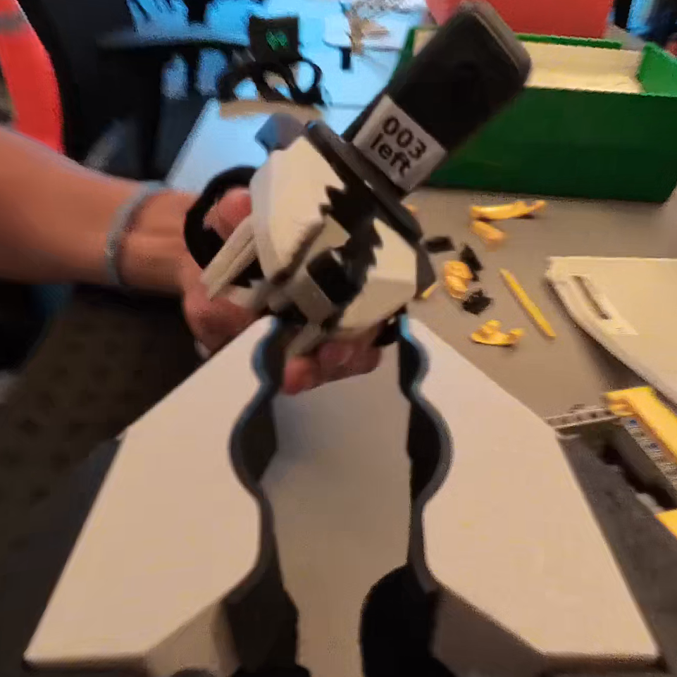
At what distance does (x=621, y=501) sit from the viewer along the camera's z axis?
0.079m

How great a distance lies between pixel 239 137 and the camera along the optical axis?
66.8 cm

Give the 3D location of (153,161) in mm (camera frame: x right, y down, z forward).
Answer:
(-334, -311, 1063)

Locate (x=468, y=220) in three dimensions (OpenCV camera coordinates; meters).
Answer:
(0.121, -0.106, 0.534)

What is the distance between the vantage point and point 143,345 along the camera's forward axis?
1.110ft

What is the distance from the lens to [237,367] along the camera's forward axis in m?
0.113

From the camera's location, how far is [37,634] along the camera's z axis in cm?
6.3

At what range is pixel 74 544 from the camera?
2.91 inches

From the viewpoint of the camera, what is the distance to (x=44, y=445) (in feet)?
0.903

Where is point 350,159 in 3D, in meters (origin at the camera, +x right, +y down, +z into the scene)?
(0.006, -0.078, 0.261)

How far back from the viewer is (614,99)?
51.2cm

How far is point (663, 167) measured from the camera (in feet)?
1.816
